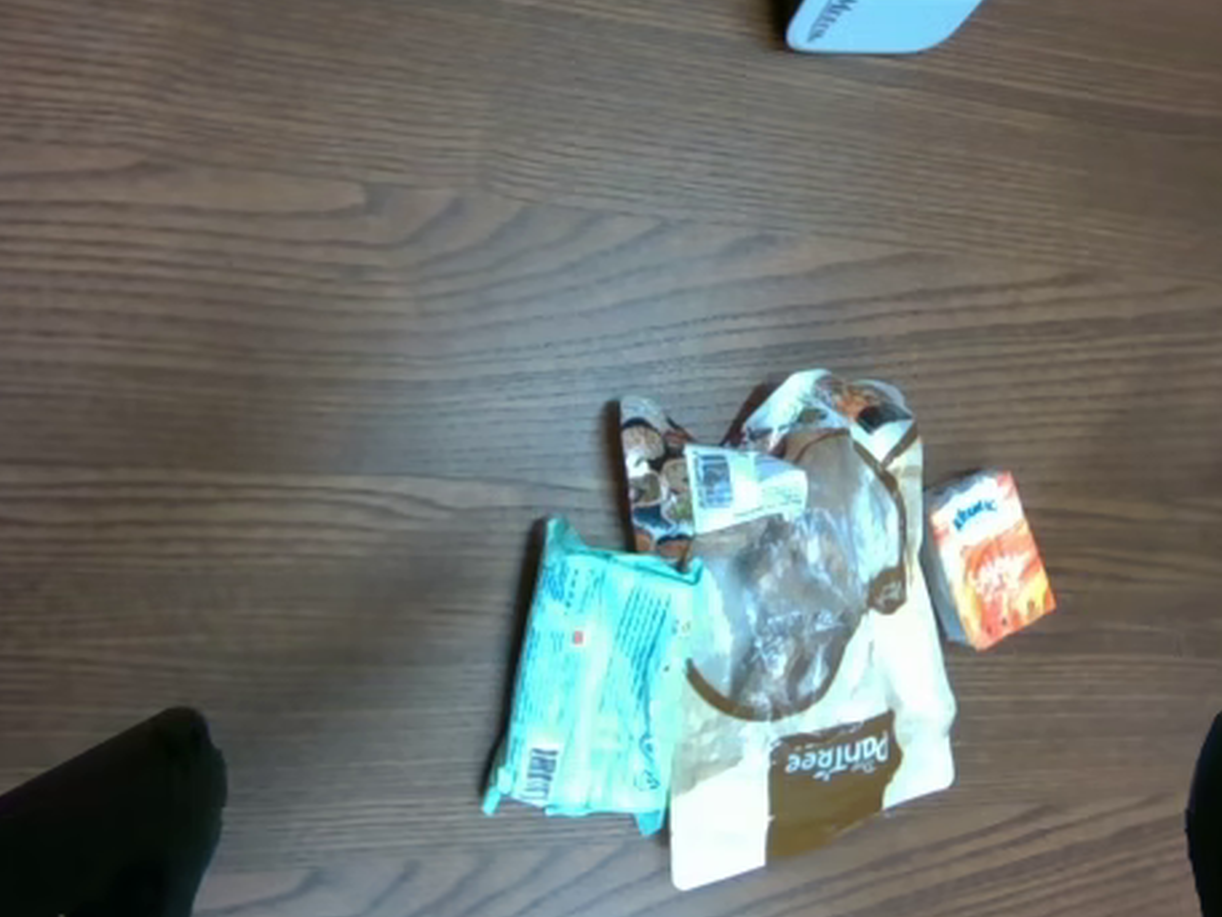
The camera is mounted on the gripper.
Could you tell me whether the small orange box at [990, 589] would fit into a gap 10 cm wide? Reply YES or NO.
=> YES
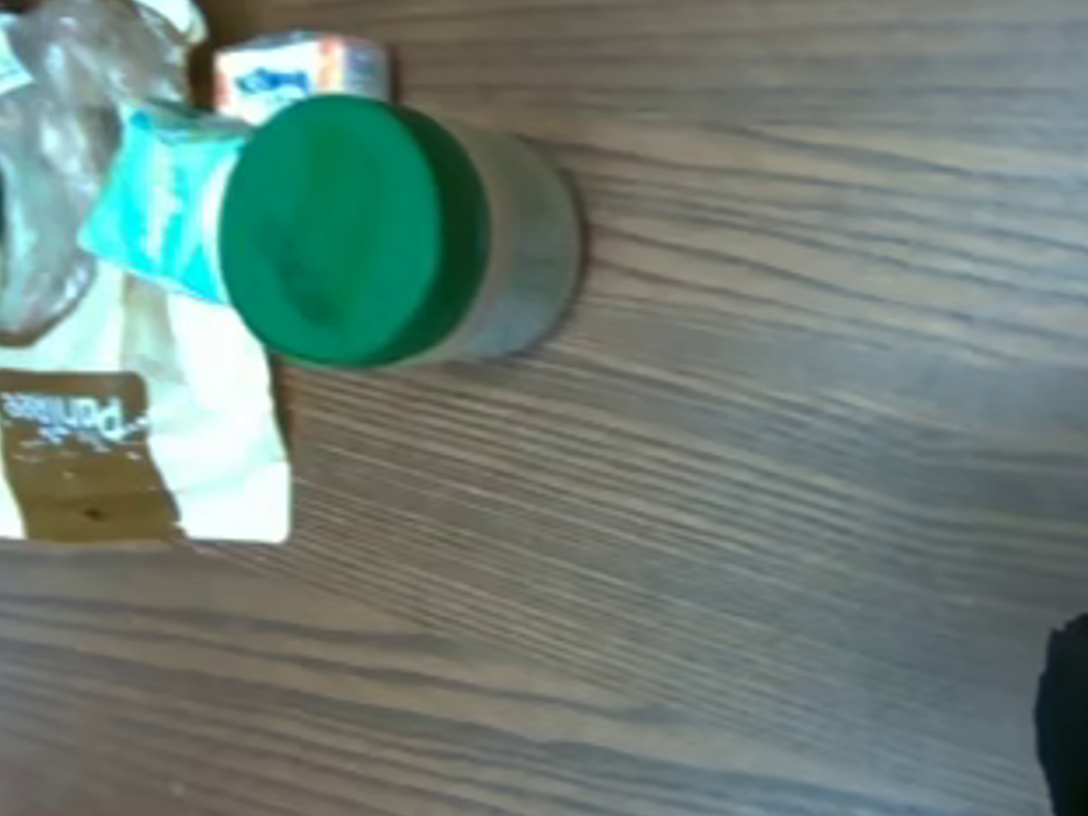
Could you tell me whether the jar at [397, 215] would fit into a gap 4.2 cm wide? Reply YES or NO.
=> NO
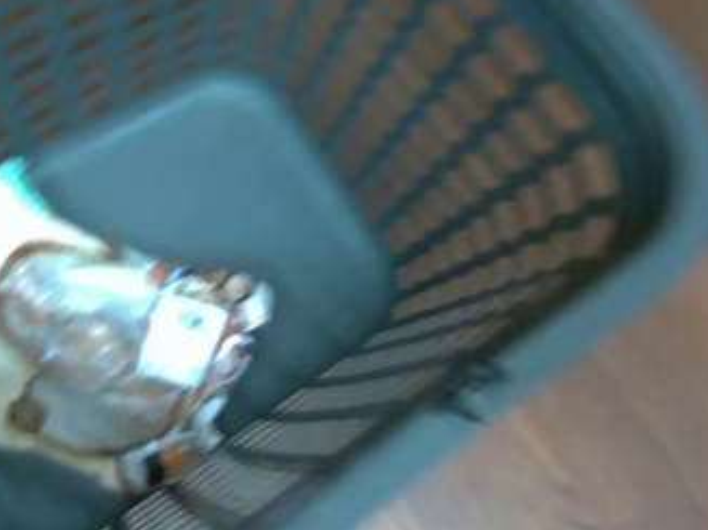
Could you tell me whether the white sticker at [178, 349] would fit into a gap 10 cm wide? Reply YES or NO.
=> YES
